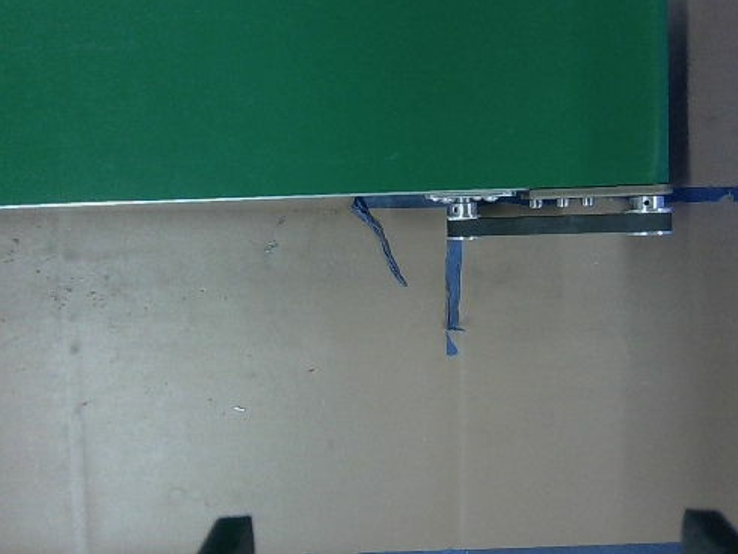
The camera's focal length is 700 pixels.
### How far away does point (693, 224) sit from the point where this was shot?
It's 17.6 inches away.

### So how far away from us is point (316, 126) in this picture?
About 14.9 inches from the camera.

### Give the depth of point (145, 492) relative to the camera.
Roughly 18.7 inches from the viewpoint.

